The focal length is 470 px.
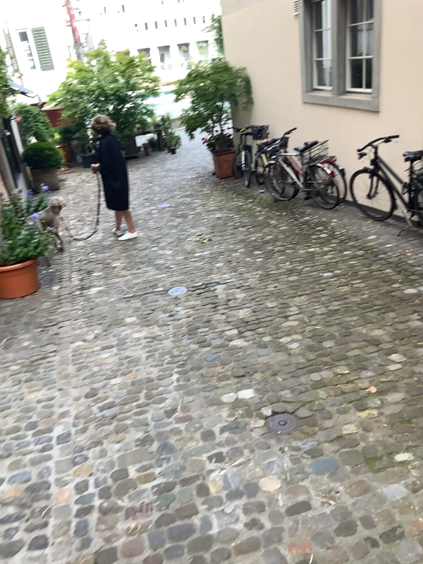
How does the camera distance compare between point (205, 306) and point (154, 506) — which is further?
point (205, 306)

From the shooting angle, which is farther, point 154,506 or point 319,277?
point 319,277

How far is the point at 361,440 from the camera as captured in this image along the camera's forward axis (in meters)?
2.39

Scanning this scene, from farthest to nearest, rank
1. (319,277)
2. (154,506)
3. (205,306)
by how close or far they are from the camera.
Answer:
1. (319,277)
2. (205,306)
3. (154,506)

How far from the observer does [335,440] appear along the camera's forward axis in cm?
242

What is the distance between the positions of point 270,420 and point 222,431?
0.28 meters

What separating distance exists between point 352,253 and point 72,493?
3.60 m

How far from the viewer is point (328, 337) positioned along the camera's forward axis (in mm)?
3391

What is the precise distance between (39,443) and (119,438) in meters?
0.47

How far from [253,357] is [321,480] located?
46.7 inches

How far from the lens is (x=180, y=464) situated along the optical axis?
2.39 meters

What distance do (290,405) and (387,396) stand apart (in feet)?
1.81

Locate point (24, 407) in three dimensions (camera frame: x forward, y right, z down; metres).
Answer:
(3.02, -1.20, 0.85)

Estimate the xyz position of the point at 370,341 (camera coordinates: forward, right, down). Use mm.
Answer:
(3262, 1113, 458)

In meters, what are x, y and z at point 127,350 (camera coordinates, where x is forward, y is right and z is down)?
(3.56, -0.63, 0.57)

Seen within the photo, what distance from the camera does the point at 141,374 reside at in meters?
3.23

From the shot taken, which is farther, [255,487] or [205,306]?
[205,306]

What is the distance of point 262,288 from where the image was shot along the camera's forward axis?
431 cm

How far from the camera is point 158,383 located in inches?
122

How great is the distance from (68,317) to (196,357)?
1.46 m

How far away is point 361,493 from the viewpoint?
6.86 ft

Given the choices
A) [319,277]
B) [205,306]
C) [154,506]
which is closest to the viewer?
[154,506]

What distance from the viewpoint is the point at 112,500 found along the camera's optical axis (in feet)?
7.36
